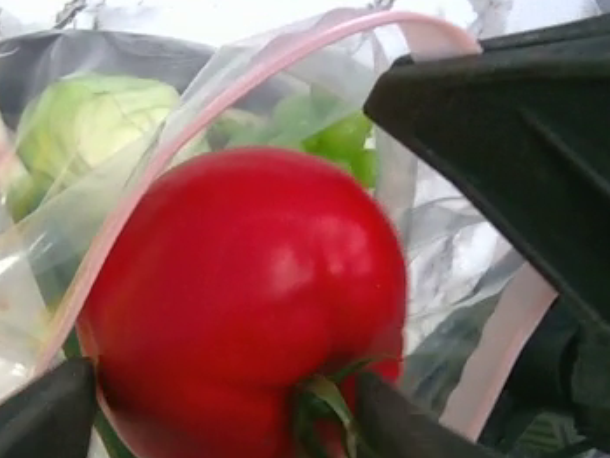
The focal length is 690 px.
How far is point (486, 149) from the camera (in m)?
0.151
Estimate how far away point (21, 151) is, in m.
0.291
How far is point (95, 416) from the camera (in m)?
0.164
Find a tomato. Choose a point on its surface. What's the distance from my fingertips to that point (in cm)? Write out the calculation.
Where the fingertips would meet: pixel (218, 386), depth ≈ 14.9 cm
Tomato: pixel (252, 278), depth ≈ 12.9 cm
Forward = object depth − fingertip depth = 12.9 − 14.9 = -2.0 cm
Right of the fingertips ≈ 0.7 cm
Down from the fingertips ≈ -2.3 cm
Distance = √(forward² + right² + down²) = √((-2.0)² + 0.7² + (-2.3)²) = 3.1 cm
